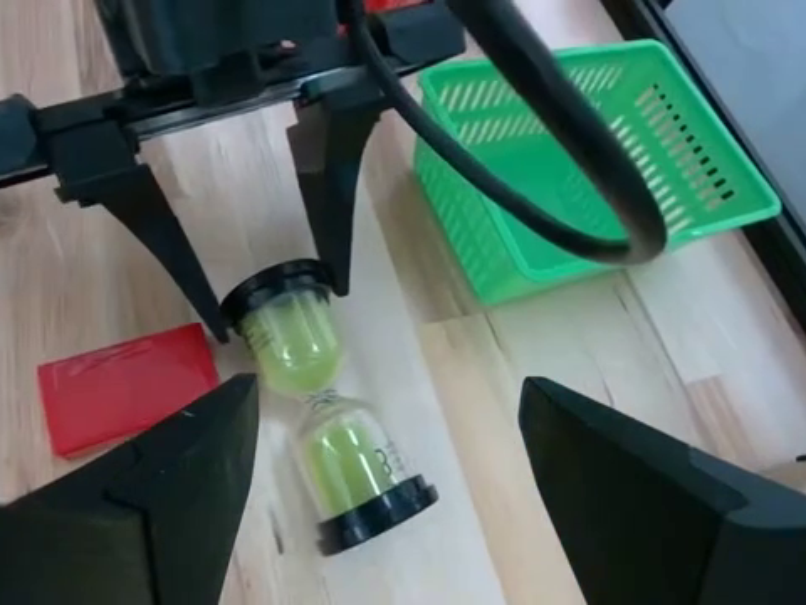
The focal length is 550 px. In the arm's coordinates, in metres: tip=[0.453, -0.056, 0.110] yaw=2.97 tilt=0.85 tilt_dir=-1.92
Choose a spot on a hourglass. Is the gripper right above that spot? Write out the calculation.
Hourglass: at (324, 419)
Where the gripper would land: (313, 481)
Error right in the image: about 0.003 m
Error up in the image: about 0.022 m
Image right, in the arm's axes = (cos(yaw), sin(yaw)) = (cos(2.97), sin(2.97)) = (-0.985, 0.171)
Image up, in the arm's axes = (-sin(yaw), cos(yaw)) = (-0.171, -0.985)
Move = error right * image right + error up * image up = 0.003 * (-0.985, 0.171) + 0.022 * (-0.171, -0.985) = (-0.007, -0.021) m
Goal = tip + move = (0.453, -0.056) + (-0.007, -0.021) = (0.446, -0.077) m
Length of the move = sqrt((-0.007)^2 + (-0.021)^2) = 0.022 m
Lined up (within 0.02 m)? 0.022 >= 0.02, so no
